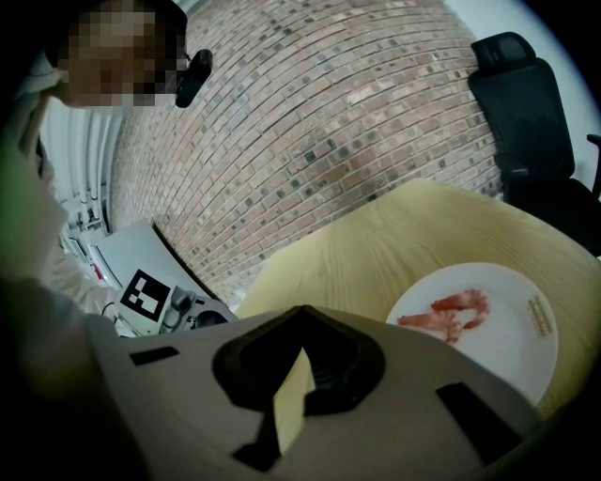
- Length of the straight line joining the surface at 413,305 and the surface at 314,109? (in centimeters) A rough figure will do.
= 69
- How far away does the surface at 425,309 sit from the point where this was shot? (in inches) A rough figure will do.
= 4
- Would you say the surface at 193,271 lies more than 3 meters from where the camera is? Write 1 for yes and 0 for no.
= 0
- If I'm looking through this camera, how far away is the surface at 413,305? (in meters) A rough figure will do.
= 0.11
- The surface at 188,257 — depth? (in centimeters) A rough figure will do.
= 105
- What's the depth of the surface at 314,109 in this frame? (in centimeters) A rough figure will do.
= 47
